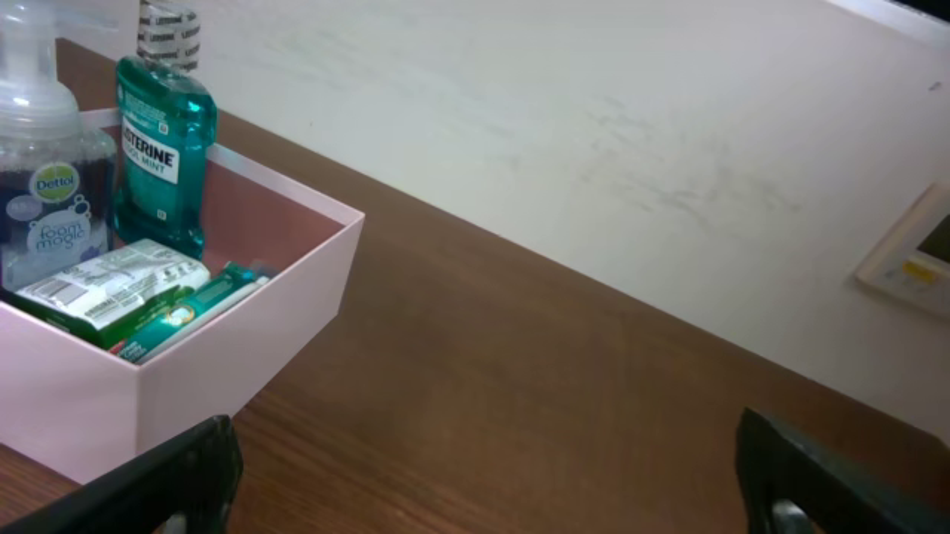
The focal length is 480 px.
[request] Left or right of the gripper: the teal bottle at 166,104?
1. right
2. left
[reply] 2
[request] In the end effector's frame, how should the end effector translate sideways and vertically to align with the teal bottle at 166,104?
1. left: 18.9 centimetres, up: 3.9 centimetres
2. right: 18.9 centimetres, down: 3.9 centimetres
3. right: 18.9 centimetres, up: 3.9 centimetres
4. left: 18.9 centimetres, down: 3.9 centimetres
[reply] 1
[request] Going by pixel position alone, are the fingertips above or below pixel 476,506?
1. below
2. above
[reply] 2
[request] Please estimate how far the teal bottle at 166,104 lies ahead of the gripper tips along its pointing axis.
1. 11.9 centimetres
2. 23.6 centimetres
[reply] 2
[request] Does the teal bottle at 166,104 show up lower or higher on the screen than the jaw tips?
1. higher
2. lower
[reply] 1
